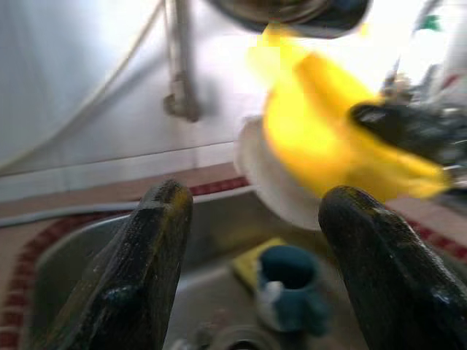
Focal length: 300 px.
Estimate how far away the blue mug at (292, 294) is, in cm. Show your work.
Physical span ≈ 10.6 cm
Opposite edges: (292, 246), (292, 331)
Span in pixels = 331 − 246 = 85 px
Depth = focal length × physical span / span in pixels = 300 × 10.6 / 85 = 37.4 cm
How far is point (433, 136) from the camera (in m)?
0.179
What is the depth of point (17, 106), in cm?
35.4
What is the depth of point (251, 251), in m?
0.491
